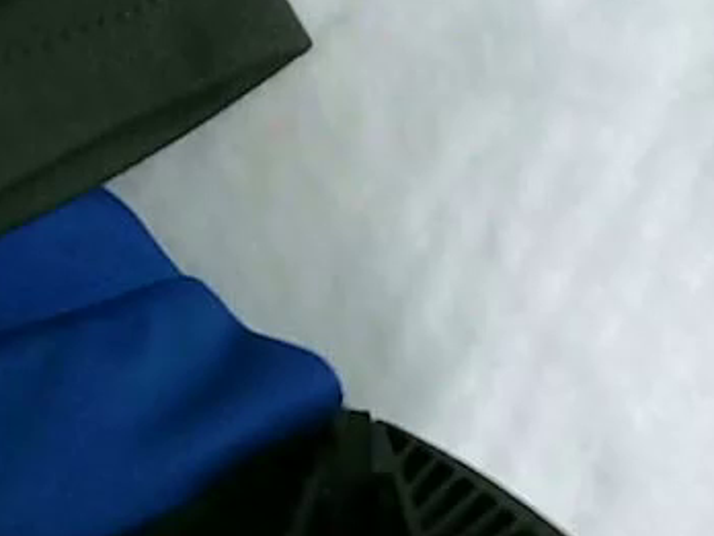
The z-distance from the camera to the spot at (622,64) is 120 mm.
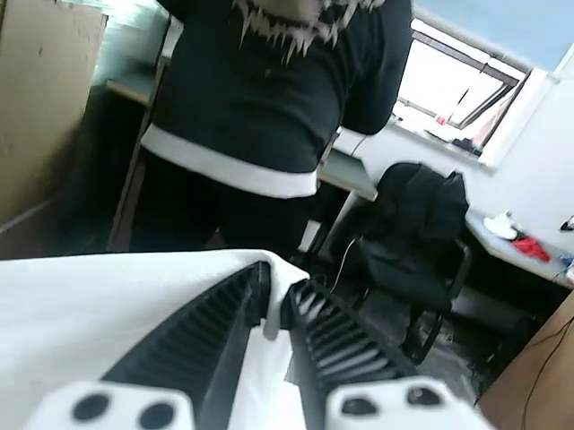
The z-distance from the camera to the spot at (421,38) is 1932 mm.
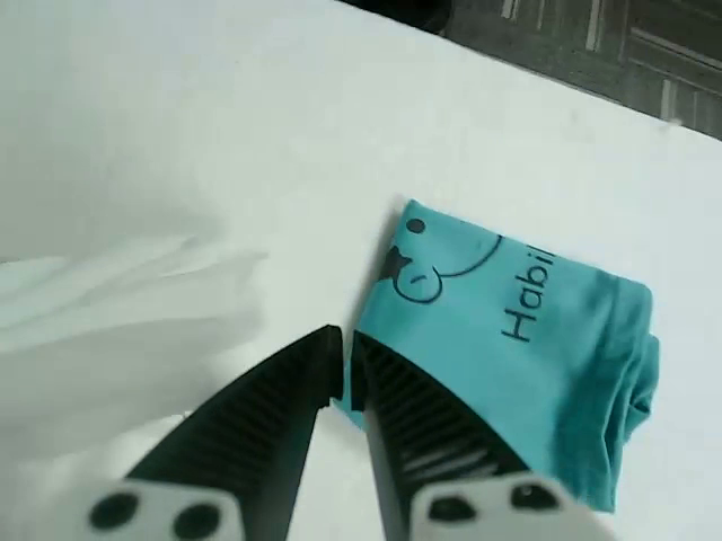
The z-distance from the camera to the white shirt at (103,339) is 267 mm.
